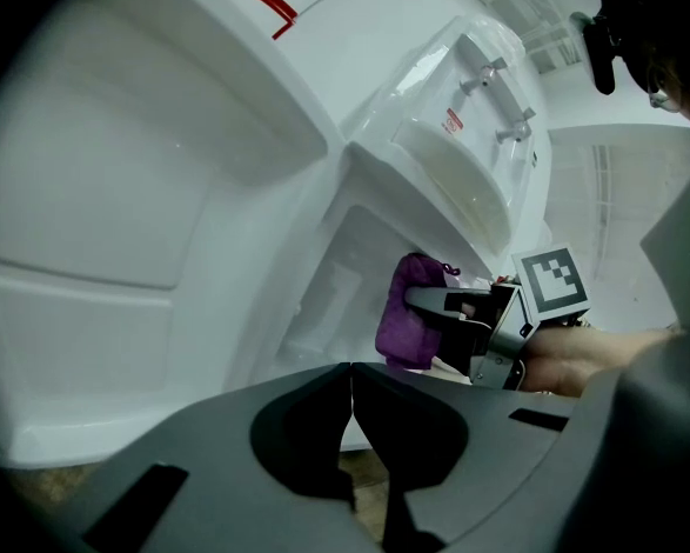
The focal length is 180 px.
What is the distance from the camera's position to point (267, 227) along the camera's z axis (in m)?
0.127

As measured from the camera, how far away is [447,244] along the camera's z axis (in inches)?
8.28

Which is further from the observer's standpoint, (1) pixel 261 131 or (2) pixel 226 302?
(2) pixel 226 302

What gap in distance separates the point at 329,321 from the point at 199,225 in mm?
197

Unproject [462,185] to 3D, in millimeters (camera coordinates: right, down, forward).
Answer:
(114, -89, 143)

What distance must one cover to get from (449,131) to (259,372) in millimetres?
384

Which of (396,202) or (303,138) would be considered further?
(396,202)

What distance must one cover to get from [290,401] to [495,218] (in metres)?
0.245

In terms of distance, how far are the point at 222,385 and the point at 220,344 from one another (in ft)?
0.179

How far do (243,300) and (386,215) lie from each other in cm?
16.3

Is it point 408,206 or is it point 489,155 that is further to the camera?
point 489,155

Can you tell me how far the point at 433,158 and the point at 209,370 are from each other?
0.938 ft

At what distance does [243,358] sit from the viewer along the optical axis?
0.501 ft

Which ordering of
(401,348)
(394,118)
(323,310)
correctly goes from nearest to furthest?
(394,118)
(401,348)
(323,310)

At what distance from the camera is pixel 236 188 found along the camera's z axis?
0.364 ft

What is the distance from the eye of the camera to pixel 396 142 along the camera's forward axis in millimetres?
130

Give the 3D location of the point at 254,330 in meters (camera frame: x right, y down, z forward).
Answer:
(-0.083, 0.049, 0.149)

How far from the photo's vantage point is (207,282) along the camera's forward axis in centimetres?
11.8

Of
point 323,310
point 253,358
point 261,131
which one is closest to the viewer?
point 261,131

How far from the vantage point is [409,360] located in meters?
0.193

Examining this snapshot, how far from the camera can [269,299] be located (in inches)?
5.81

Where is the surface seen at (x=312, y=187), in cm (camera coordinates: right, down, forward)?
(-2.6, -6.9, 12.8)

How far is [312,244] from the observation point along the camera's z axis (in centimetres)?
16.5
